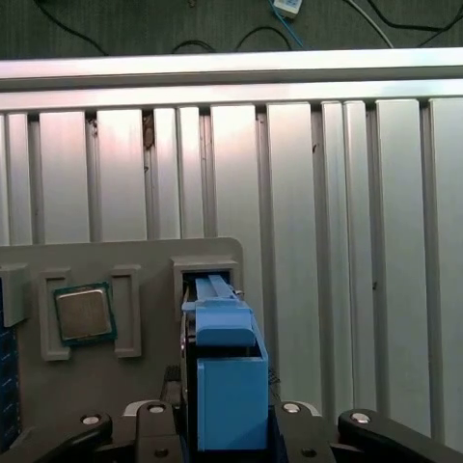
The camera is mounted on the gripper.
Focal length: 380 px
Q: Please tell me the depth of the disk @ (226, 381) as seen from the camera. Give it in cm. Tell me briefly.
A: From the viewpoint of this photo, the disk @ (226, 381) is 11.0 centimetres away.
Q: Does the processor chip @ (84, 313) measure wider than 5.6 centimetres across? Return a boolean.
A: false
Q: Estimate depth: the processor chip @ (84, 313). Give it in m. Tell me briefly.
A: Along the camera's viewing axis, the processor chip @ (84, 313) is 0.247 metres out.
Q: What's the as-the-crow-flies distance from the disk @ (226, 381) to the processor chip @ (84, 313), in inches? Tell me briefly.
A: Going straight from the disk @ (226, 381) to the processor chip @ (84, 313) covers 6.3 inches.
